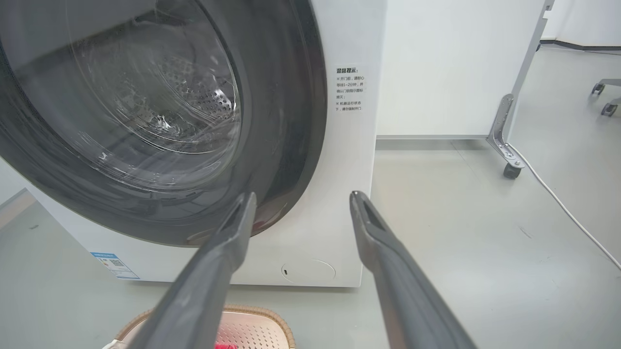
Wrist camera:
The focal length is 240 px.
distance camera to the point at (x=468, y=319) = 48.9 cm
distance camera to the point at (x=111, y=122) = 35.7 cm
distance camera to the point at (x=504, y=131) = 89.4 cm
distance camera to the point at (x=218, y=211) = 36.4 cm
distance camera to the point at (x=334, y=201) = 37.7 cm
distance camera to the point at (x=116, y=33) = 28.9 cm
